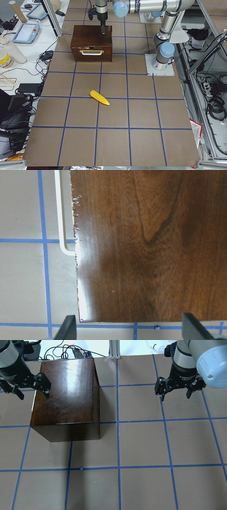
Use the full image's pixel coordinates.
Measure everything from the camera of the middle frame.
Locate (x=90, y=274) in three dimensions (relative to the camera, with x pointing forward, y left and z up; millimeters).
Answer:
(239, 31, -27)

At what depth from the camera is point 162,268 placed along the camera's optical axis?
0.238m

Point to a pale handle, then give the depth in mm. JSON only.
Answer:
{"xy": [60, 213], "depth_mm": 282}

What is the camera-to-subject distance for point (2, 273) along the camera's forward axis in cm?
45.8

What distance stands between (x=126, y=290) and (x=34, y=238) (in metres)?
0.307

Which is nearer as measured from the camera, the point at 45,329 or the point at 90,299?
the point at 90,299

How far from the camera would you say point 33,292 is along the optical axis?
0.466 meters

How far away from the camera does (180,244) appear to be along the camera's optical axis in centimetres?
23.2

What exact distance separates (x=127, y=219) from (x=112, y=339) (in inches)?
15.35

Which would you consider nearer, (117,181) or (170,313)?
(117,181)

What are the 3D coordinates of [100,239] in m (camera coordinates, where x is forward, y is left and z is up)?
(0.230, 0.017, 0.020)

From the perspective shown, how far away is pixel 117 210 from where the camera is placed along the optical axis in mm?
224

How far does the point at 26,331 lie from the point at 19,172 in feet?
1.382

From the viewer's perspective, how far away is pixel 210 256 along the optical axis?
0.235 metres

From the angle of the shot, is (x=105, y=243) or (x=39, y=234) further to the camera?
(x=39, y=234)

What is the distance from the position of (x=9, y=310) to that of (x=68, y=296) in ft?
0.559

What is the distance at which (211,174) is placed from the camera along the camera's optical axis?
21.5cm

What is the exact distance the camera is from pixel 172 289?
0.799 ft
